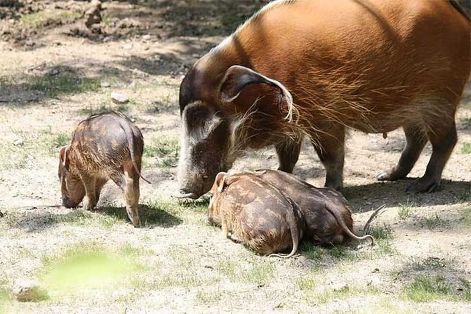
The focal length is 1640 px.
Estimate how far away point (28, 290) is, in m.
8.445
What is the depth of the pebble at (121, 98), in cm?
1664.1
